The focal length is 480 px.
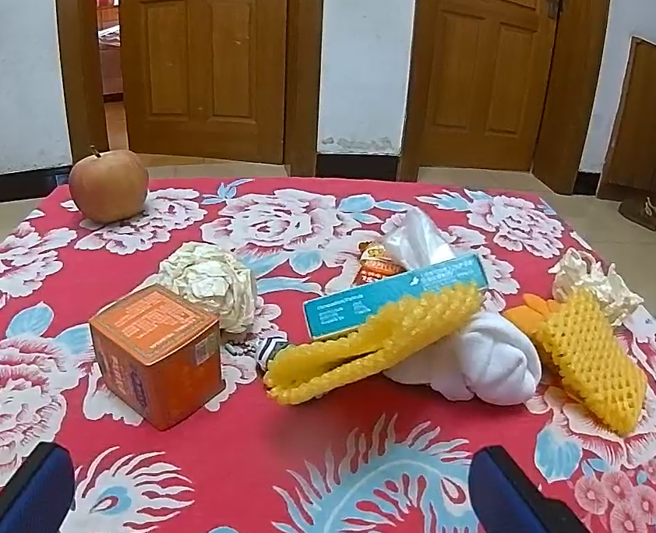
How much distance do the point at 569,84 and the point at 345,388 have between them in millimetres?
2364

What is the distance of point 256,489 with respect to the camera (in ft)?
0.612

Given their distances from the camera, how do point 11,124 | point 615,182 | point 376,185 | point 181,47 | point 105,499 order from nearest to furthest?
point 105,499 → point 376,185 → point 11,124 → point 181,47 → point 615,182

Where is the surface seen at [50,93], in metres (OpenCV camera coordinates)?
(-1.034, -0.694, 1.529)

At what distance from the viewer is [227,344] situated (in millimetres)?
267

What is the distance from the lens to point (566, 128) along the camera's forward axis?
2115mm

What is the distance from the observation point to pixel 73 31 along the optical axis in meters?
1.428

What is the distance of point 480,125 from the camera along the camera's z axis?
2.222 meters

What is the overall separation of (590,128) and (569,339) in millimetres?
2296

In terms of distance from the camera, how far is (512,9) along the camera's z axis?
1.927m

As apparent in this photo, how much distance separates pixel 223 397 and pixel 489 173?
230.4 cm

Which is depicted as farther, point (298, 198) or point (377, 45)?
point (377, 45)

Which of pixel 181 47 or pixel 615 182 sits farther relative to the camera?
pixel 615 182

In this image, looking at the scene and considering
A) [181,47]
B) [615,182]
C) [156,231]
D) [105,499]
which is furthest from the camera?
[615,182]

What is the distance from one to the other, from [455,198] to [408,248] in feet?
0.710

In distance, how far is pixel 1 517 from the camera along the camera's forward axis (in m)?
0.064

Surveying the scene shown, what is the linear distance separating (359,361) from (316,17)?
1736mm

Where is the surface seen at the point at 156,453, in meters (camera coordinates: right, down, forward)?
(-0.077, 0.085, 0.197)

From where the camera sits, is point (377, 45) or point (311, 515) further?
point (377, 45)

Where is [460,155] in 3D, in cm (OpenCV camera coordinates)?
(66.2, -55.3, 227.6)

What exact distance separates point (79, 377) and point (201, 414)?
75 mm

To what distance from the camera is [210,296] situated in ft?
0.806

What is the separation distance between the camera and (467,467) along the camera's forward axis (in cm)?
20.5
